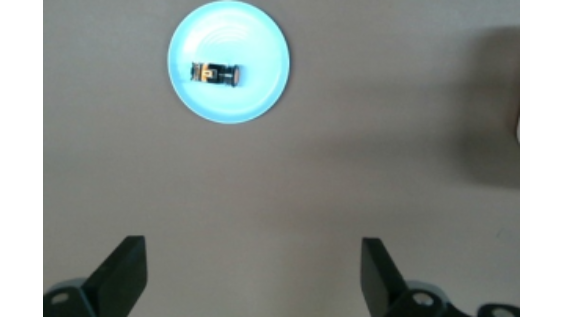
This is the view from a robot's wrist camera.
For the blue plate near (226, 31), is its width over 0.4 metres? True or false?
False.

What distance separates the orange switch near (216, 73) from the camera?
0.541 metres.

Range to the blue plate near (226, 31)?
0.562 metres.

